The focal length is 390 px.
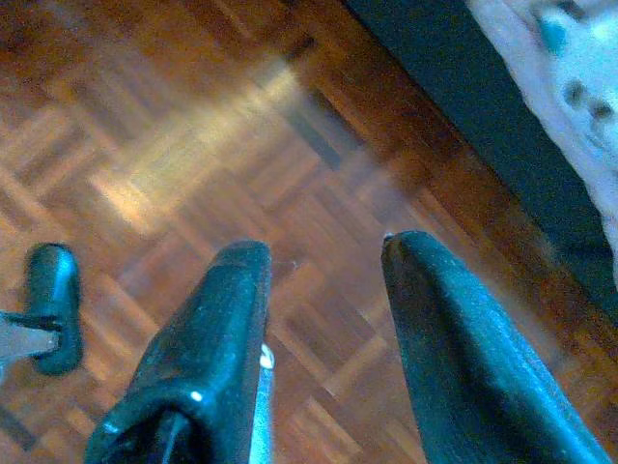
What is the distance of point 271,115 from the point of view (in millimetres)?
666

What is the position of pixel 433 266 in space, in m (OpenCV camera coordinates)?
(0.024, 0.008, 0.073)

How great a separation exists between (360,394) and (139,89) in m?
0.643

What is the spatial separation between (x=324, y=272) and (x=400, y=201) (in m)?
0.185

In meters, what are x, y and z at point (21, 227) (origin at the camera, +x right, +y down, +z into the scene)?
(-0.457, 0.001, 0.616)

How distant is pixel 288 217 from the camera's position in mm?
666

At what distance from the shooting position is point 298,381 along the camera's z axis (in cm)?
66.2

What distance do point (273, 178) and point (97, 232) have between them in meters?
0.302

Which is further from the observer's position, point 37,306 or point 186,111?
point 186,111

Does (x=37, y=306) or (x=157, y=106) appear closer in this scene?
(x=37, y=306)

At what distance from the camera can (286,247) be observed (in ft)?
2.179

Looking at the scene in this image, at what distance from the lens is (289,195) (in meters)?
0.667

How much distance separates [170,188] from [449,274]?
628 millimetres

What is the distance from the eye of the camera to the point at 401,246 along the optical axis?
0.091 m

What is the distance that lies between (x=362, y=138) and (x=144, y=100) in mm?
376

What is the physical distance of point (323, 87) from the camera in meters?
0.676

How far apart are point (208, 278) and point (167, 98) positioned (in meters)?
0.649

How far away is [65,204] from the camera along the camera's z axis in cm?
62.3

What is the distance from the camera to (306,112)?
0.673 meters

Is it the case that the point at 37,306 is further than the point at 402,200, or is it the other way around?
the point at 402,200

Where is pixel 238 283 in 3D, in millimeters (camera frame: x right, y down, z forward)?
(-12, 10, 68)
